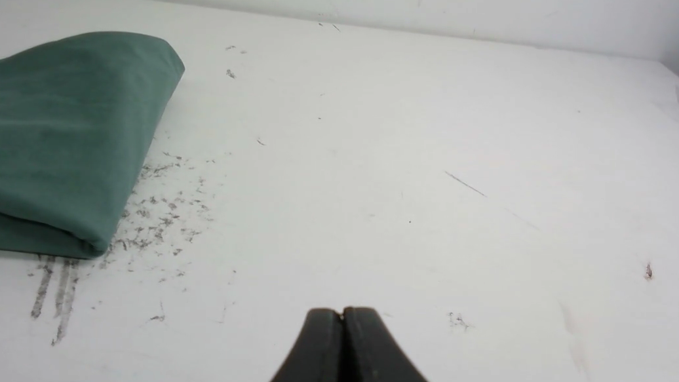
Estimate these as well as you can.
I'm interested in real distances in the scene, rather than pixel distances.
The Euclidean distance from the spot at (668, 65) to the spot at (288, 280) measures 0.59 m.
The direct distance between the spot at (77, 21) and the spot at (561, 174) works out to 0.47 m.
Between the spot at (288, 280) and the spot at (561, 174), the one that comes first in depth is the spot at (288, 280).
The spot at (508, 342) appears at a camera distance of 0.30 m.
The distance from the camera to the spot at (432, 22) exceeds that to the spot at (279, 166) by 0.26 m.
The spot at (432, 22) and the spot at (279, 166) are 0.35 m apart.
